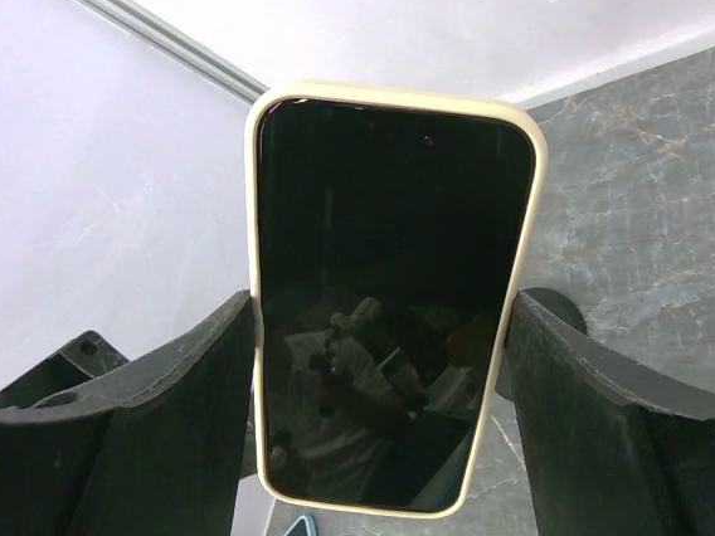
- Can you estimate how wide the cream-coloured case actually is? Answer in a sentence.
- The real-world width of the cream-coloured case is close to 74 mm.
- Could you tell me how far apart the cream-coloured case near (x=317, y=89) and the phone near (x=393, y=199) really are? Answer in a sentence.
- The distance from the cream-coloured case near (x=317, y=89) to the phone near (x=393, y=199) is 33 mm.
